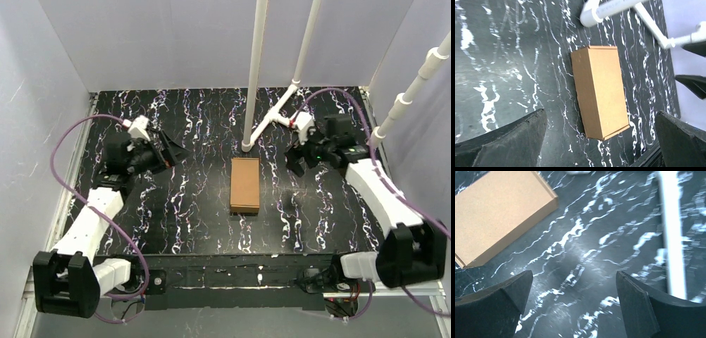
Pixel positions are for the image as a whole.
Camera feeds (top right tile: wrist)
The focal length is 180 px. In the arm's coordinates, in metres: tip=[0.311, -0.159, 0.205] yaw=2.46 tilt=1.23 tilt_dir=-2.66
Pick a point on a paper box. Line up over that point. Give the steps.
Paper box: pixel (598, 91)
Where the gripper would land: (507, 116)
Offset right in the image: about 0.142 m
Offset up in the image: about 0.050 m
Image right, in the arm's axes = (cos(yaw), sin(yaw)) = (cos(2.46), sin(2.46)) = (-0.777, 0.630)
Image up, in the arm's axes = (-sin(yaw), cos(yaw)) = (-0.630, -0.777)
Move = offset right * image right + offset up * image up = 0.142 * (-0.777, 0.630) + 0.050 * (-0.630, -0.777) = (-0.142, 0.051) m
Goal = tip + move = (0.311, -0.159) + (-0.142, 0.051) = (0.169, -0.108) m
Distance to move = sqrt((-0.142)^2 + 0.051^2) = 0.151 m
Lined up already (within 0.02 m)? 0.151 >= 0.02, so no
